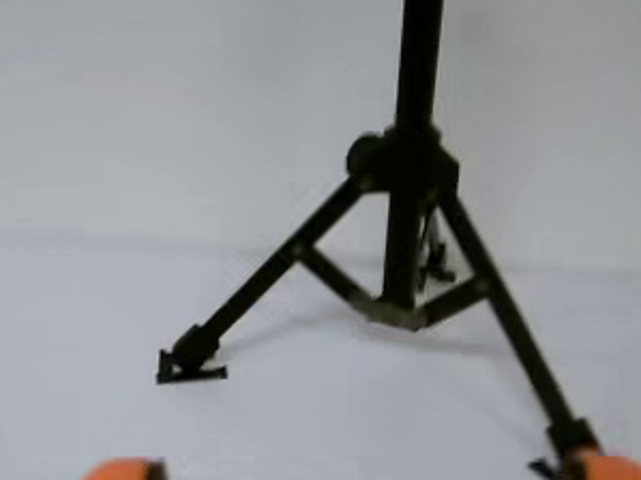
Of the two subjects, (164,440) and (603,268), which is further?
(603,268)

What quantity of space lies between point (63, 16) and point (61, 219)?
12.0cm

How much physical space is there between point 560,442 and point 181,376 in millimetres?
158

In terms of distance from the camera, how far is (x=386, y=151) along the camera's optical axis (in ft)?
0.959

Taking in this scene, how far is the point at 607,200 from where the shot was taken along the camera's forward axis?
40.2 centimetres

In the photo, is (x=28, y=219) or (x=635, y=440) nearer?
(x=635, y=440)

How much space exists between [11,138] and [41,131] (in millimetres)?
20

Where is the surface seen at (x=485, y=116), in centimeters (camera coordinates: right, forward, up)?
(8.4, 39.3, 6.3)

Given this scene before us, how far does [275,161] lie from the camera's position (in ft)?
1.354

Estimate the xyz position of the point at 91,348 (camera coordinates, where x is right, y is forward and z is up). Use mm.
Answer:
(-111, 343, -52)

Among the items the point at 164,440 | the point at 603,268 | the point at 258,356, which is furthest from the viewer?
the point at 603,268

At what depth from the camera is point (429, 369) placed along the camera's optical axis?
33.8 cm

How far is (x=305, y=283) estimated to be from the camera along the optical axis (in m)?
0.405

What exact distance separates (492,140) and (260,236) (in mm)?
137

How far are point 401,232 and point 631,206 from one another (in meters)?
0.161

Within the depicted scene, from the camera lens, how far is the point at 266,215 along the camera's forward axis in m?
0.425

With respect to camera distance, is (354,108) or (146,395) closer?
(146,395)

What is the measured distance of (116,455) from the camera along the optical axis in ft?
0.905

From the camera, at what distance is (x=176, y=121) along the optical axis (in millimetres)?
411

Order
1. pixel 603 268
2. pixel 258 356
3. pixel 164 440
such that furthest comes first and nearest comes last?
pixel 603 268 → pixel 258 356 → pixel 164 440

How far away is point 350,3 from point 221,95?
0.082 metres

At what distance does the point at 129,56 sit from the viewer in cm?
40.1

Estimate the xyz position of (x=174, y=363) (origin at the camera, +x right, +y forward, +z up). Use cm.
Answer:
(-6.7, 32.6, -5.6)
